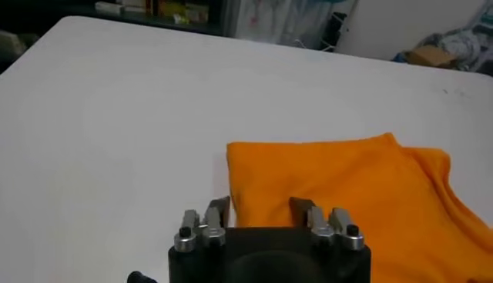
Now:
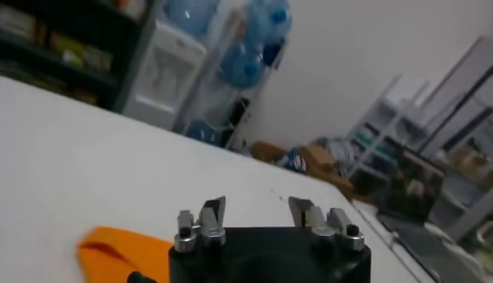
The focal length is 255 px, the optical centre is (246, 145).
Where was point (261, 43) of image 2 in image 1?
out of view
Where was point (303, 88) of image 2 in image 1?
out of view
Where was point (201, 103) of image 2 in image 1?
[293, 30]
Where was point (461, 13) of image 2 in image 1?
out of view
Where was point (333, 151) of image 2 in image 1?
[450, 47]
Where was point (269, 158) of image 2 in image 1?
hidden
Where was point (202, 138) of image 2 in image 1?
hidden
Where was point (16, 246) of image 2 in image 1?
[318, 131]
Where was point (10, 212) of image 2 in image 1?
[298, 114]
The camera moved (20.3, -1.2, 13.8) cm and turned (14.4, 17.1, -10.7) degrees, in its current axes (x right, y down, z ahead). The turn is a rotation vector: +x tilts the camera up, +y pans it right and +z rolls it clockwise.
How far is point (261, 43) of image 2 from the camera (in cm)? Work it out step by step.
Match in image 1: out of view, so can't triangulate
Depth by eye ≈ 155.5 cm
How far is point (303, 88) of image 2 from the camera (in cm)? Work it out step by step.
Match in image 1: out of view, so can't triangulate
Depth by eye ≈ 214.3 cm
